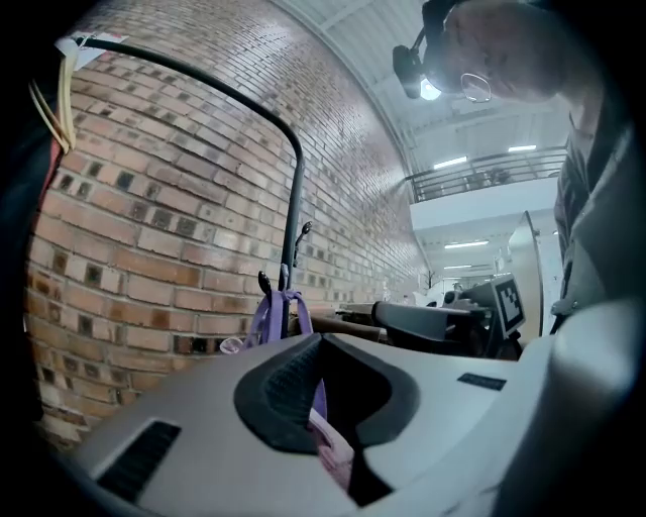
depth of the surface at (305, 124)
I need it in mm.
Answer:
718
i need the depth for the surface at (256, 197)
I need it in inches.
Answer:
19.4
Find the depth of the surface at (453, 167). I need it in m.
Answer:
3.002
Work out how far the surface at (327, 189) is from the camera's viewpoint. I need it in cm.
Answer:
81.1
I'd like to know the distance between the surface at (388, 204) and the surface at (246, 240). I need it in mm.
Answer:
1748
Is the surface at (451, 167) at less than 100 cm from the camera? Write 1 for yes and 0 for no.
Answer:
0
